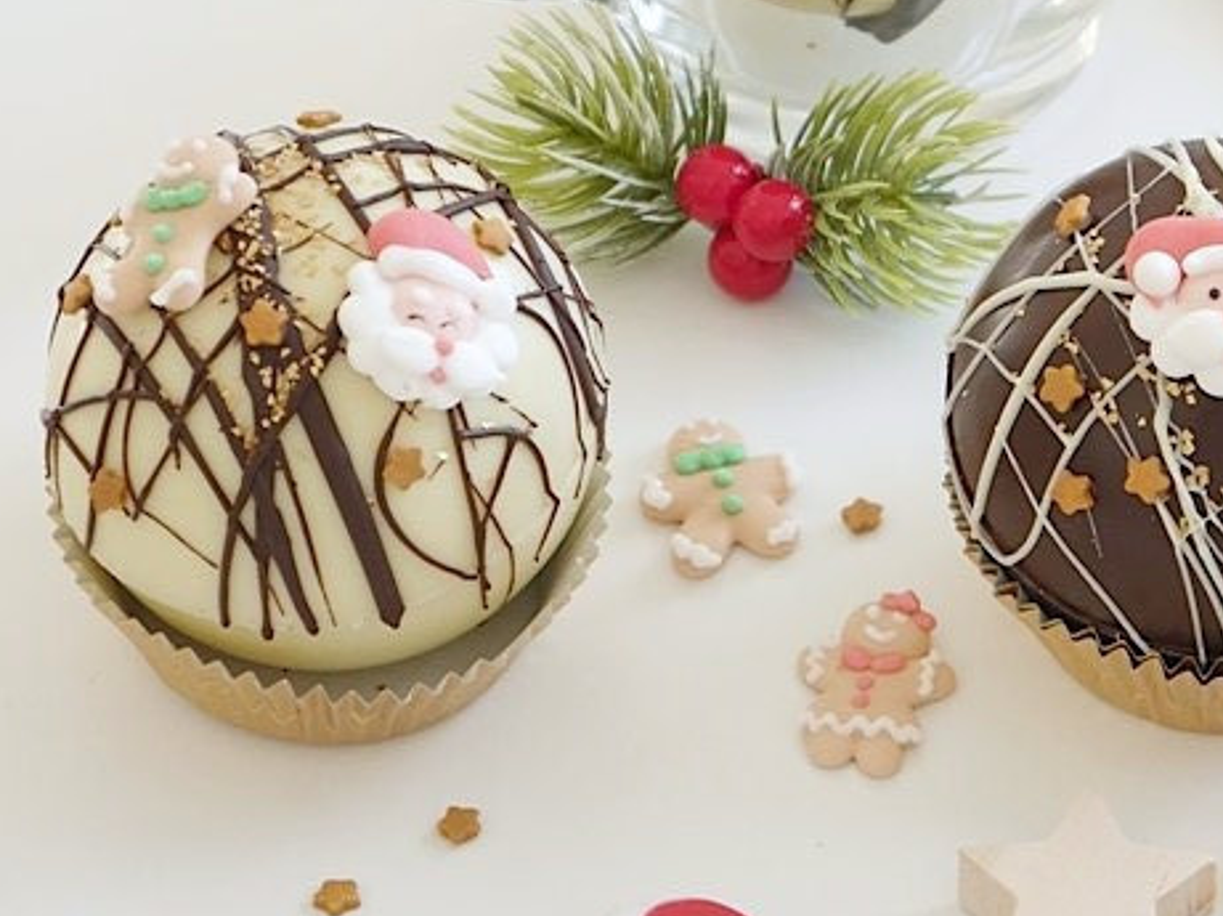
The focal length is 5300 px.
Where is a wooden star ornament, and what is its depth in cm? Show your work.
Position in the image: (1083, 912)
Endpoints: (961, 906), (1211, 909)
Apparent span = √((1211 - 961)² + (909 - 906)²) = 250 px
Actual span ≈ 3.1 cm
Depth = focal length · actual span / apparent span = 5300 · 3.1 / 250 = 65.7 cm
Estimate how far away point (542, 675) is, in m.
0.684
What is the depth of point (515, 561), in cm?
65.7
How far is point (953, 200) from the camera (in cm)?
72.4
